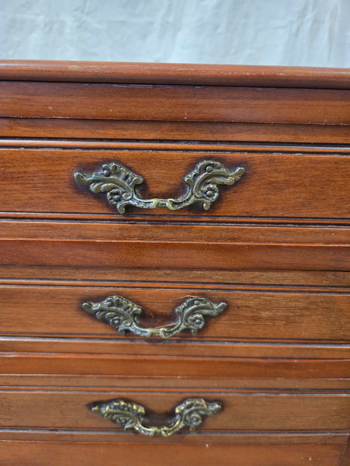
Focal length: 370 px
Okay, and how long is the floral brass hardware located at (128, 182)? 10.8 centimeters
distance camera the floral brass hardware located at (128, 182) 25.4 centimeters
